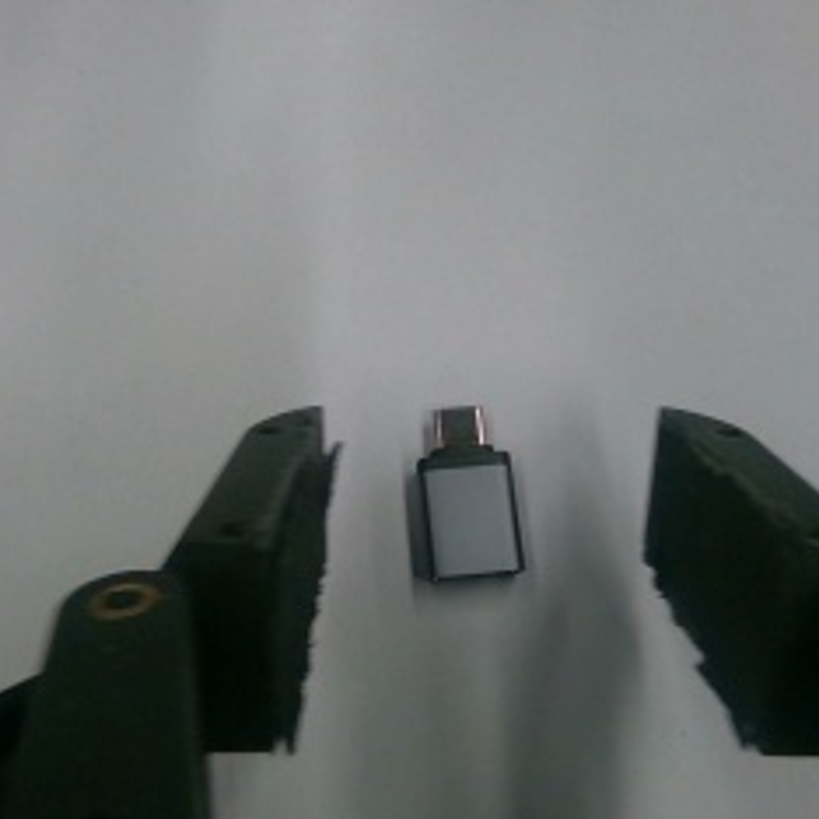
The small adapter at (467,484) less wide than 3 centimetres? Yes
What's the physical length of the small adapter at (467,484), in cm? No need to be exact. 3 centimetres
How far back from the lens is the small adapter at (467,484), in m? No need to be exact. 0.11 metres
